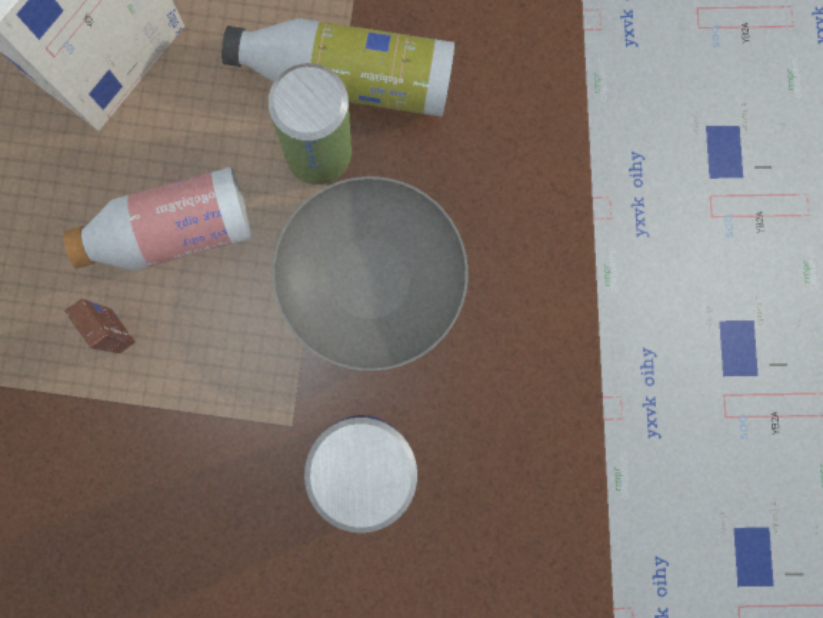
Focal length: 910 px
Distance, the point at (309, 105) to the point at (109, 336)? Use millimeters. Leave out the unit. 215
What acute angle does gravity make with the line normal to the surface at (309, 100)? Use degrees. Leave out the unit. 0
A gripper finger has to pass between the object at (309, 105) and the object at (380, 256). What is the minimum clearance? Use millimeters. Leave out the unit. 10
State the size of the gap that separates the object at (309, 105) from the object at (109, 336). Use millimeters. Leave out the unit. 177
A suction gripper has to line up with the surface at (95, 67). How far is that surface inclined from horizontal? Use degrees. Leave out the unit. 90
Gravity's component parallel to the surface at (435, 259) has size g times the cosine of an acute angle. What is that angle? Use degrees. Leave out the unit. 58
